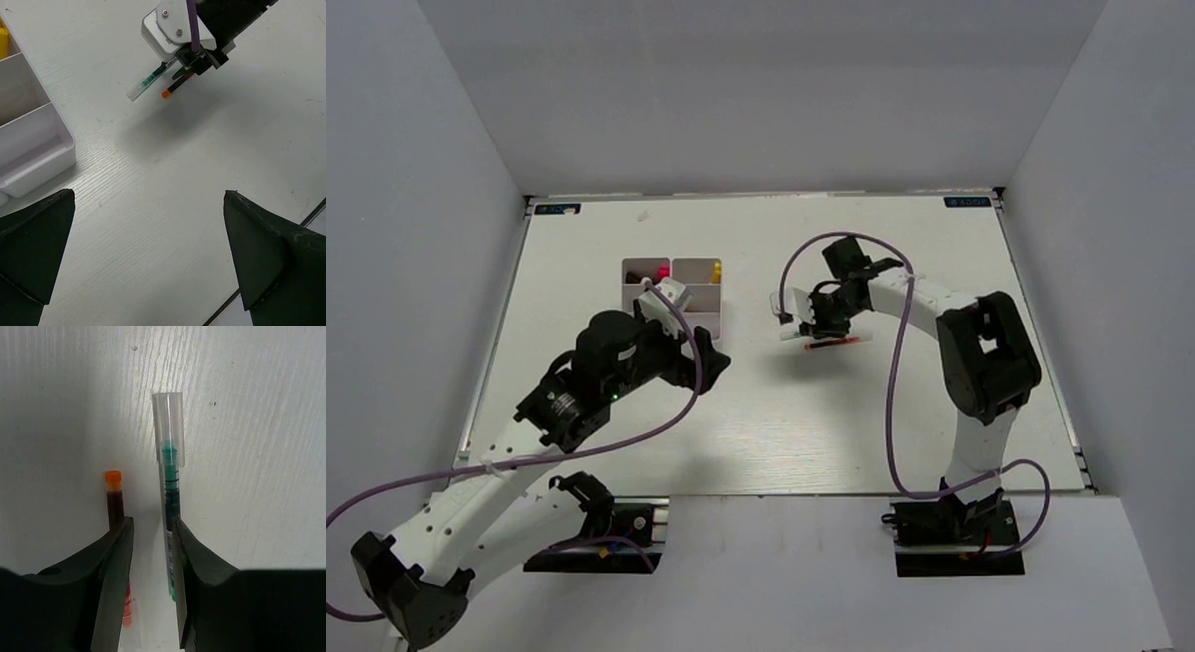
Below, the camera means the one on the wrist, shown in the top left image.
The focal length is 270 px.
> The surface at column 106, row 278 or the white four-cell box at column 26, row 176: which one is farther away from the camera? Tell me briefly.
The surface at column 106, row 278 is further.
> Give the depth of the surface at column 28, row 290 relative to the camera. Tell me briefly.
Looks like 0.097 metres.
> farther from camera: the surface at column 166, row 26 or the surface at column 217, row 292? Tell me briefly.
The surface at column 217, row 292 is the farther one.
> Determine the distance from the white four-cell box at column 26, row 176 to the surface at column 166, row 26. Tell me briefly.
Roughly 0.206 metres.
